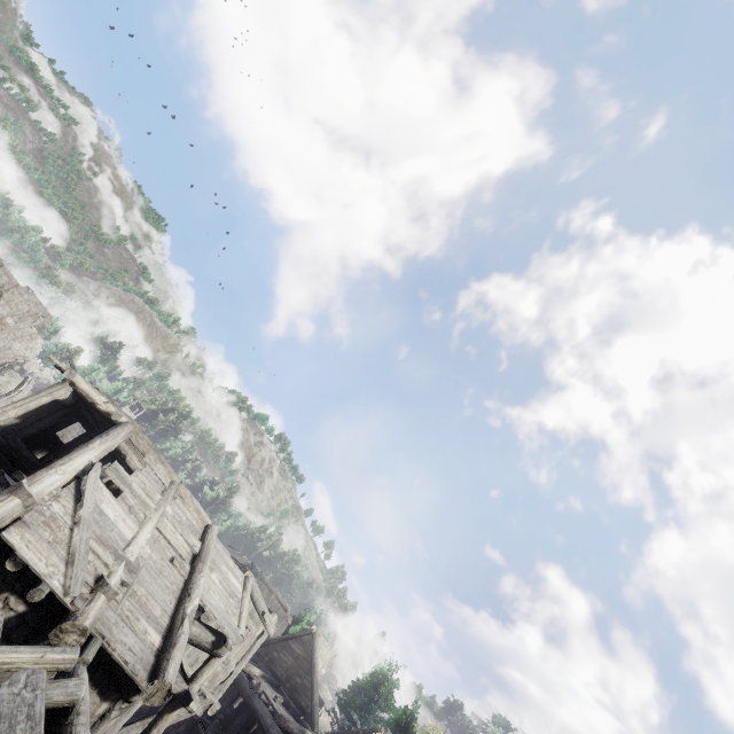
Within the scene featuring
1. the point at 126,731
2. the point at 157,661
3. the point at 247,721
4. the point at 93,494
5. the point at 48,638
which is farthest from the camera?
the point at 247,721

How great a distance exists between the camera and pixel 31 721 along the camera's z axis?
3312mm

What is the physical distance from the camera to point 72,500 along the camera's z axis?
8320 mm

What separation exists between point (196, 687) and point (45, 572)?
21.6 ft

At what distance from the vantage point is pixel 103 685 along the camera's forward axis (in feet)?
24.5

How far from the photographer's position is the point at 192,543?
11555 millimetres

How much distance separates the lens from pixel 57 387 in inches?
453

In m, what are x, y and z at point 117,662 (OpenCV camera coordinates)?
(-4.84, 5.73, 7.12)

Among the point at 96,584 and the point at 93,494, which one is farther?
the point at 93,494

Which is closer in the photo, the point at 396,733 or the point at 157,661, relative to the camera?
the point at 157,661

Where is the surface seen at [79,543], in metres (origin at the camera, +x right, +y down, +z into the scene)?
(-6.01, 3.68, 7.67)

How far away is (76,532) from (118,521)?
1615 millimetres

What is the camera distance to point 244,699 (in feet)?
57.8

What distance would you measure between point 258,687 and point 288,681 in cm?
297

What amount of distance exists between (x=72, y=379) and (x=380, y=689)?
4666 cm

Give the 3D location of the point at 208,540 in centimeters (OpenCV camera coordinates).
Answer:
(-527, 577, 1219)

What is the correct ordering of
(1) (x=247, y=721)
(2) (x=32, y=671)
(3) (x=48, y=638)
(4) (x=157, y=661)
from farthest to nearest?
1. (1) (x=247, y=721)
2. (4) (x=157, y=661)
3. (3) (x=48, y=638)
4. (2) (x=32, y=671)

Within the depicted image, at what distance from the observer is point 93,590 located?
7453 mm

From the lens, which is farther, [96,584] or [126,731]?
[126,731]

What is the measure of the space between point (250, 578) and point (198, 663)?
2.90m

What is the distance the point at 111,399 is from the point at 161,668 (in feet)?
122

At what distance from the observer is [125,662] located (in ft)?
23.6

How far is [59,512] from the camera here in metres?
7.81
